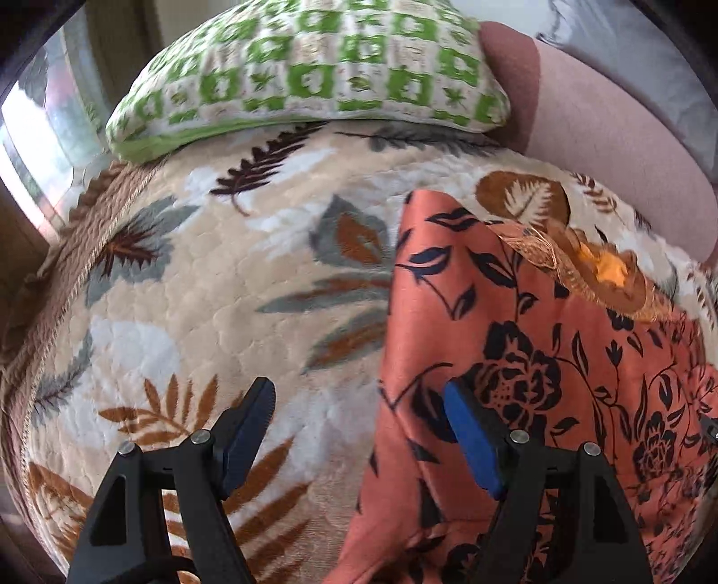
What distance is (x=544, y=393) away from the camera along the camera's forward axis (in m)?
0.139

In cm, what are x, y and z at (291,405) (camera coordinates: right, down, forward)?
(-3.5, 5.1, 13.7)

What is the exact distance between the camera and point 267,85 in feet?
0.629

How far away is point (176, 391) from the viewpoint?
0.135 meters

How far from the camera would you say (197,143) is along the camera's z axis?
255mm

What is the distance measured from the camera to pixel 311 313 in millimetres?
164

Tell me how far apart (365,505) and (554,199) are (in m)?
0.341

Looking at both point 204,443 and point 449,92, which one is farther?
point 449,92

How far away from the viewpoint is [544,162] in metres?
0.292

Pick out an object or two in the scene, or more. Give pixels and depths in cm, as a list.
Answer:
- leaf-print blanket [202,292]: 16.9 cm

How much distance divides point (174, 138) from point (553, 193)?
0.460 meters

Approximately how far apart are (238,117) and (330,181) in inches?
5.49

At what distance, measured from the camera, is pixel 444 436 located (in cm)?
11.5

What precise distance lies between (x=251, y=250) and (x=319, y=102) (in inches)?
6.65

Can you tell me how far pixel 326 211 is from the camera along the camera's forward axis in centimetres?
20.2

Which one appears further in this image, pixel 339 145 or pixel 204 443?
pixel 339 145

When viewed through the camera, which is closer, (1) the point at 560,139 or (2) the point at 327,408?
(2) the point at 327,408

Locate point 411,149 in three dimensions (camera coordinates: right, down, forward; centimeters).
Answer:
(5.4, -16.2, 24.3)
